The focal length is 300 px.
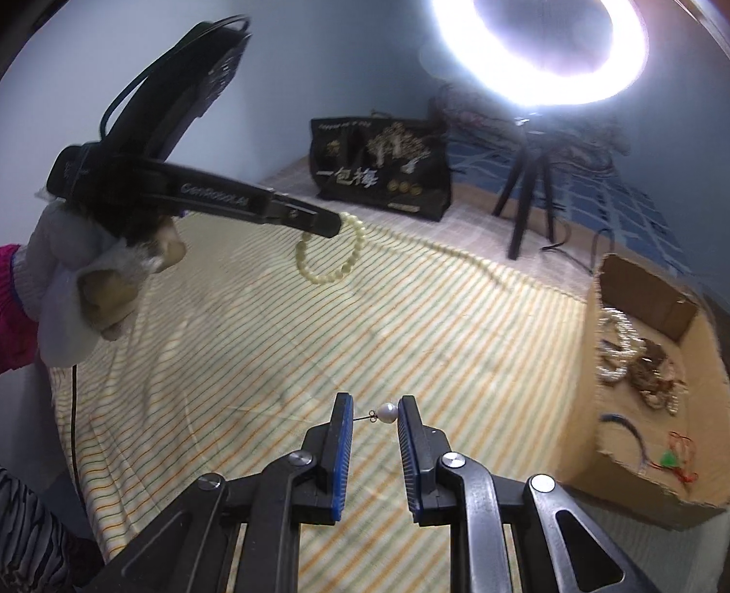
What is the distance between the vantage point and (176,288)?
33.1cm

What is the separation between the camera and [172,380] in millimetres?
226

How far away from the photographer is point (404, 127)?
1.233 ft

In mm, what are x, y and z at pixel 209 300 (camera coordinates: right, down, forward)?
(-176, 1, 306)

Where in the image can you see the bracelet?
[331,259]

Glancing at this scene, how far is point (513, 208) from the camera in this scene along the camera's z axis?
1.576ft

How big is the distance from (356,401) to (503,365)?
0.408 ft

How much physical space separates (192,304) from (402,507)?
298mm

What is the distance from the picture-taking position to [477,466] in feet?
0.227

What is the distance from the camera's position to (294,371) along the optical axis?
23.2 cm

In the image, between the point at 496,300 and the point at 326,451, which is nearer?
the point at 326,451

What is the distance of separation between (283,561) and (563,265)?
0.429 metres

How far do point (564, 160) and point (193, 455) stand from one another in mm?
1241

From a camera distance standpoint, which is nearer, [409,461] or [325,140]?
[409,461]

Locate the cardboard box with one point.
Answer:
(708, 491)

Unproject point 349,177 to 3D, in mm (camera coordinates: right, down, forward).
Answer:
(-25, -194, 459)

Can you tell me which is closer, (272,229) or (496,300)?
(496,300)

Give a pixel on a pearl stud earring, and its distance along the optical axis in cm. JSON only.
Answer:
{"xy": [387, 412], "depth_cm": 11.8}

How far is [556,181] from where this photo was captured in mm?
724

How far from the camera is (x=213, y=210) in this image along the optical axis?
115mm
